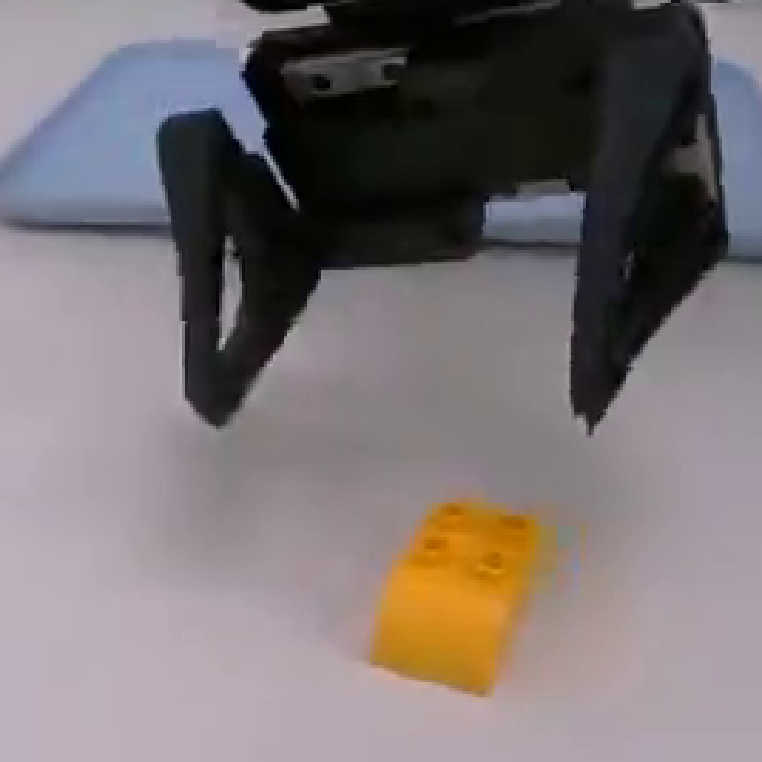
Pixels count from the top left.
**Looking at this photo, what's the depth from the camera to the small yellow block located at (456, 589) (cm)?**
27.5 centimetres.

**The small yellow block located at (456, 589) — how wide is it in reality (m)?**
0.033 metres or so.

